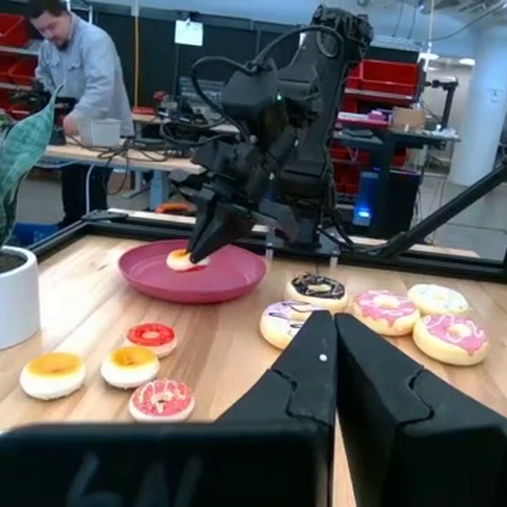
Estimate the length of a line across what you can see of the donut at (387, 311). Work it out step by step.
True size ≈ 7.8 cm
Opposite edges: (352, 302), (415, 322)
Apparent size = sqrt((415 - 352)^2 + (322 - 302)^2) = 66 px
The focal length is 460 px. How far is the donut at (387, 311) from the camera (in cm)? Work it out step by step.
Distance from the camera = focal length * true size / apparent size = 460 * 7.8 / 66 = 54.4 cm
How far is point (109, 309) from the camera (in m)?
0.520
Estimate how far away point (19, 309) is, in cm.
42.9
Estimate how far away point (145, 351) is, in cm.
41.6
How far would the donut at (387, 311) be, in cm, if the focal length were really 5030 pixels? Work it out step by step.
Distance from the camera = focal length * true size / apparent size = 5030 * 7.8 / 66 = 594.5 cm
